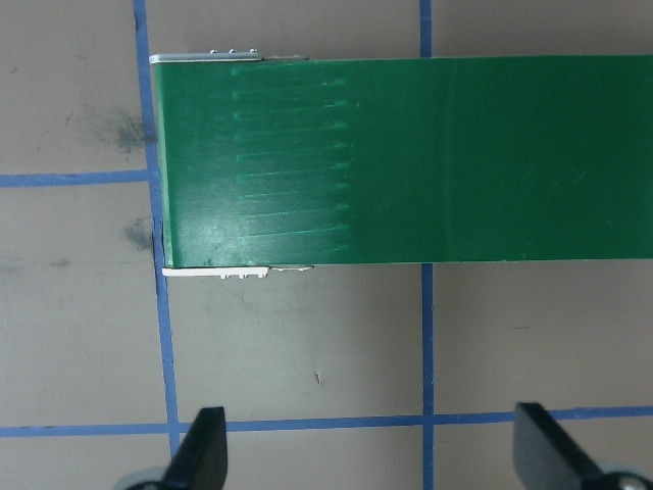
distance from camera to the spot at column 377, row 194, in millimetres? 350 millimetres
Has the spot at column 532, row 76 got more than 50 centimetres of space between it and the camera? Nope
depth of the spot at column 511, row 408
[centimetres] 44.5 centimetres
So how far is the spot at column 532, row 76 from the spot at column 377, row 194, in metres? 0.140 metres
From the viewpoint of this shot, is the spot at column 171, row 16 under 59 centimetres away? Yep
